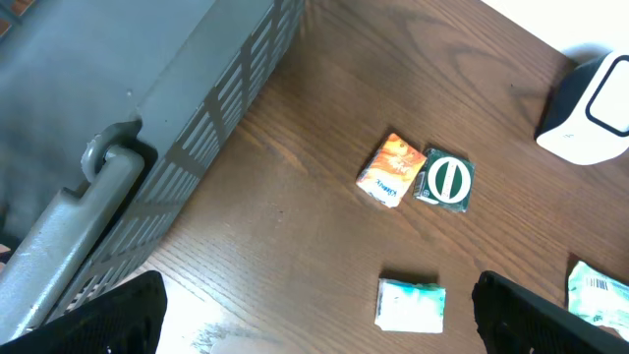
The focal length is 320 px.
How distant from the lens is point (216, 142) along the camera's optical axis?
292 mm

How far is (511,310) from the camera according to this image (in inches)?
2.89

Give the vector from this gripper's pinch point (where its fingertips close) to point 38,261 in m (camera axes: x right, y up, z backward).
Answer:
(-0.123, -0.003, -0.045)

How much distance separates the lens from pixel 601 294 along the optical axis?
0.40 m

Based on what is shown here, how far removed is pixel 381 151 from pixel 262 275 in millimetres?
198

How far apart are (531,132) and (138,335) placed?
20.21 inches

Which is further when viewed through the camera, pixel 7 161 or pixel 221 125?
pixel 7 161

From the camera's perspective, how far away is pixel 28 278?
13.9 centimetres

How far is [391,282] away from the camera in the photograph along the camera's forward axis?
1.174ft

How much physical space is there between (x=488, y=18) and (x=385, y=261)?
0.38 meters

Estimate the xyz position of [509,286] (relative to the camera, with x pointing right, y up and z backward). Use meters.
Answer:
(0.048, -0.027, -0.078)

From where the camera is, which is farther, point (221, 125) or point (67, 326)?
point (221, 125)

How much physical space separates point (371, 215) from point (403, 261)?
2.67 inches

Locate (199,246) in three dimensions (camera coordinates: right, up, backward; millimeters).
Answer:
(-132, -76, -355)

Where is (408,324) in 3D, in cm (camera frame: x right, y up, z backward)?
(10.1, -16.2, -35.2)

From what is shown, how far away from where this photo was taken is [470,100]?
43.6 cm

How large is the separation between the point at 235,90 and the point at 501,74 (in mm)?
396

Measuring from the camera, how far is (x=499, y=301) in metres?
0.08

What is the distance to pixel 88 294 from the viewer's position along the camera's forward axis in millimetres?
199

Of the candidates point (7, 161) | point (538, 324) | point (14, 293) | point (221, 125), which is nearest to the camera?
point (538, 324)

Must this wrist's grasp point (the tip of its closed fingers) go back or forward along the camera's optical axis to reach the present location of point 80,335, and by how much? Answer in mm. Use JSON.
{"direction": "back", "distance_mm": 28}

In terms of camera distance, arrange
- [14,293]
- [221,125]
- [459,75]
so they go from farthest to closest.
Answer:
[459,75]
[221,125]
[14,293]

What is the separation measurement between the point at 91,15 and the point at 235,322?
0.39 metres

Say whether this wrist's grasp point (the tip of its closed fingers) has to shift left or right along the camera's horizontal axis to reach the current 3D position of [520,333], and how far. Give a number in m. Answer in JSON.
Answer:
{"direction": "right", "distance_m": 0.046}

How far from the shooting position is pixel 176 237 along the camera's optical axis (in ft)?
1.15

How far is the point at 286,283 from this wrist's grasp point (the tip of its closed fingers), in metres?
0.29
